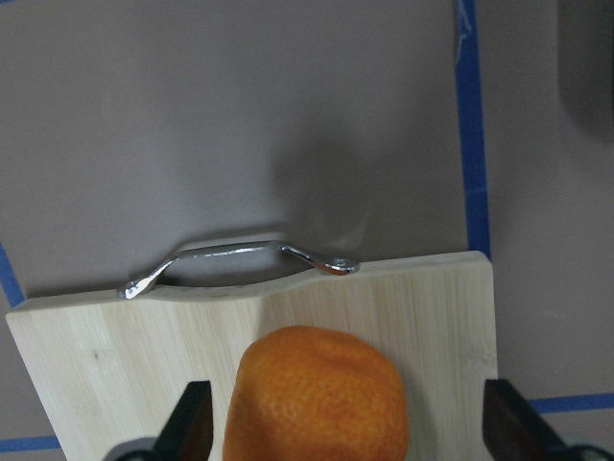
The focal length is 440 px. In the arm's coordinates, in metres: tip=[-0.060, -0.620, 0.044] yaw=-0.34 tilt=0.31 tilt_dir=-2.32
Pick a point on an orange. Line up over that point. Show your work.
Orange: pixel (318, 396)
Spot straight below the gripper: (343, 391)
Error right in the image ≈ -0.008 m
Error up in the image ≈ 0.008 m
Image right, in the arm's axes = (cos(yaw), sin(yaw)) = (cos(-0.34), sin(-0.34)) = (0.943, -0.333)
Image up, in the arm's axes = (-sin(yaw), cos(yaw)) = (0.333, 0.943)
Move = error right × image right + error up × image up = -0.008 × (0.943, -0.333) + 0.008 × (0.333, 0.943) = (-0.005, 0.010) m
New position = tip + move = (-0.060, -0.620) + (-0.005, 0.010) = (-0.065, -0.610) m
Length of the move = √((-0.005)² + 0.010²) = 0.011 m
Lined up before moving (within 0.02 m)? 0.011 < 0.02, so yes
